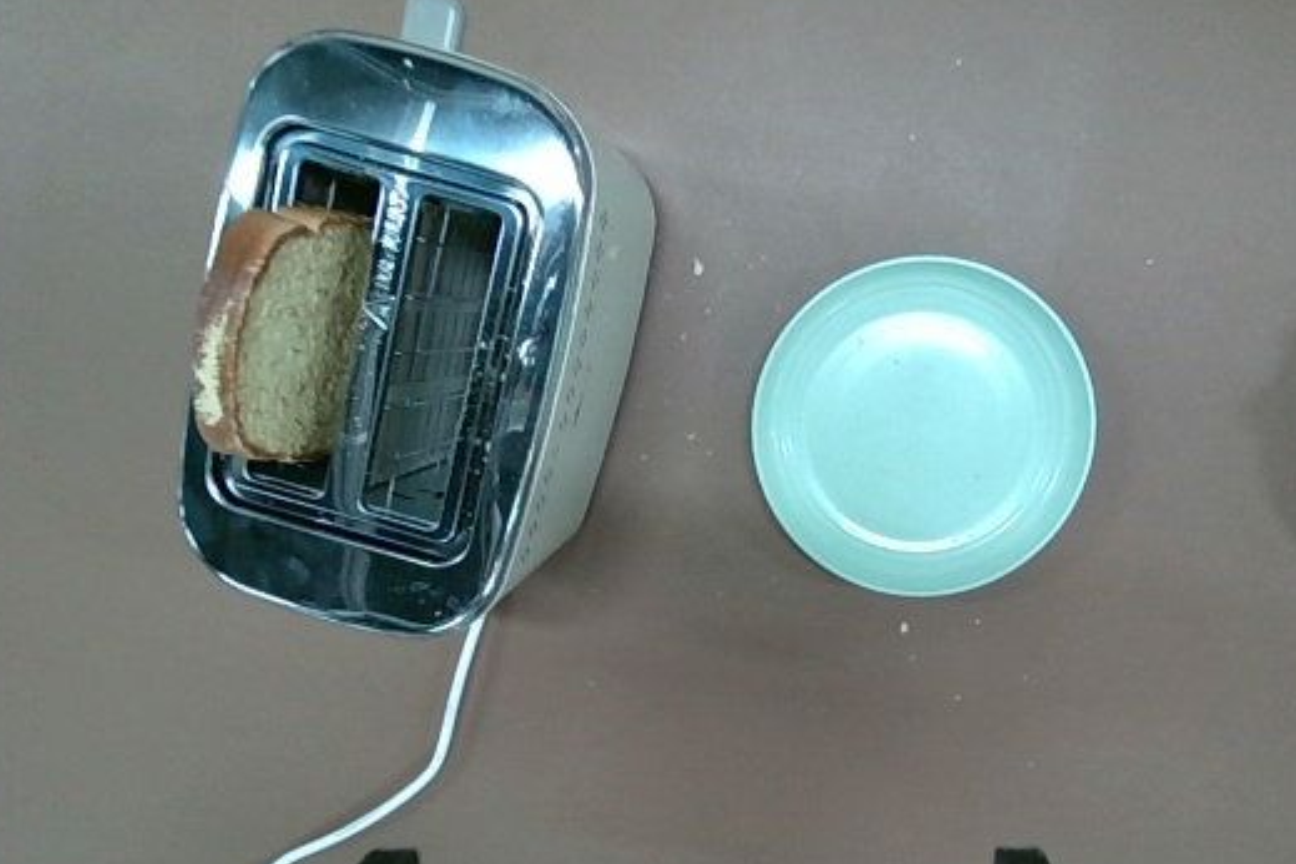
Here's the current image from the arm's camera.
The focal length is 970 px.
(1) Considering only width, is the plate at (922,405) too wide to pass between fingers opened to 10 inches?
Solution: no
(2) Toward the toaster: must the plate at (922,405) shift left or right in the frame?
Solution: left
(3) Express, in the camera's frame, the shift needed to bring the bread slice at (290,273) to the location of the toaster at (510,223): left/right, up/down, forward/back.
Solution: 3.2 inches to the right, 0.9 inches up, 0.7 inches forward
